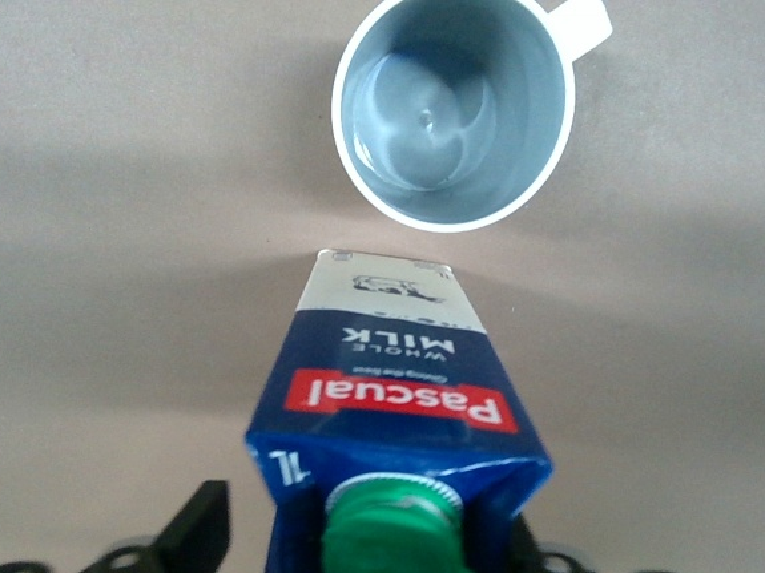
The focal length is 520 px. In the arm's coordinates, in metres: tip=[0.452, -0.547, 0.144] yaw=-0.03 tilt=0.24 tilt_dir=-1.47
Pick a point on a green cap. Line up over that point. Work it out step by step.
Green cap: at (394, 568)
Going straight down, the gripper lands at: (362, 349)
Error right in the image ≈ 0.010 m
Error up in the image ≈ 0.027 m, ignoring height (the point only appears below the landing spot because of the viewpoint)
Image right, in the arm's axes = (cos(yaw), sin(yaw)) = (cos(-0.03), sin(-0.03)) = (1.000, -0.030)
Image up, in the arm's axes = (-sin(yaw), cos(yaw)) = (0.030, 1.000)
Move = error right * image right + error up * image up = 0.010 * (1.000, -0.030) + 0.027 * (0.030, 1.000) = (0.011, 0.027) m
New position = tip + move = (0.452, -0.547) + (0.011, 0.027) = (0.463, -0.520) m
Length of the move = sqrt(0.011^2 + 0.027^2) = 0.029 m
Lined up to begin with (within 0.02 m)? 0.029 >= 0.02, so no
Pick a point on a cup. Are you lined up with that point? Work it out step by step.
Cup: at (454, 93)
Going straight down, the gripper lands at: (362, 349)
Error right in the image ≈ 0.051 m
Error up in the image ≈ 0.138 m
Image right, in the arm's axes = (cos(yaw), sin(yaw)) = (cos(-0.03), sin(-0.03)) = (1.000, -0.030)
Image up, in the arm's axes = (-sin(yaw), cos(yaw)) = (0.030, 1.000)
Move = error right * image right + error up * image up = 0.051 * (1.000, -0.030) + 0.138 * (0.030, 1.000) = (0.055, 0.136) m
New position = tip + move = (0.452, -0.547) + (0.055, 0.136) = (0.507, -0.411) m
Length of the move = sqrt(0.055^2 + 0.136^2) = 0.147 m
Lined up (within 0.02 m)? 0.147 >= 0.02, so no
